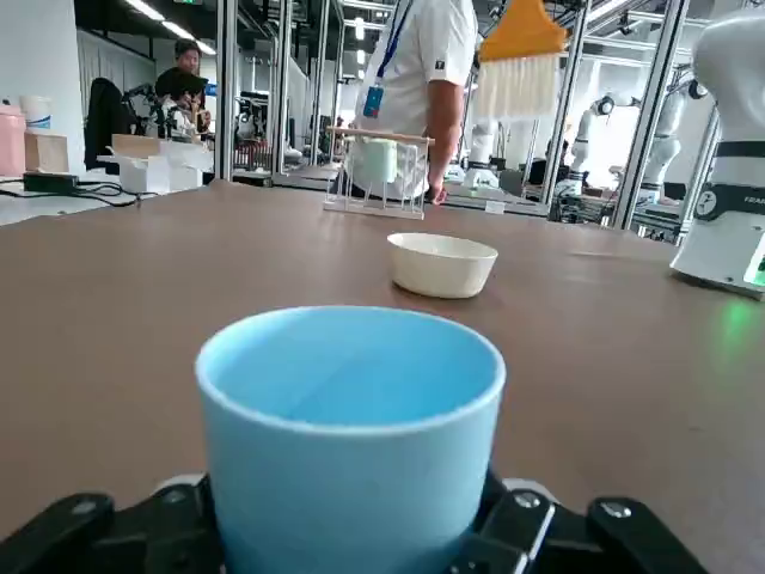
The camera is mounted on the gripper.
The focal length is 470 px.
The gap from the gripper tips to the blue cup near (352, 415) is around 2.1 cm.
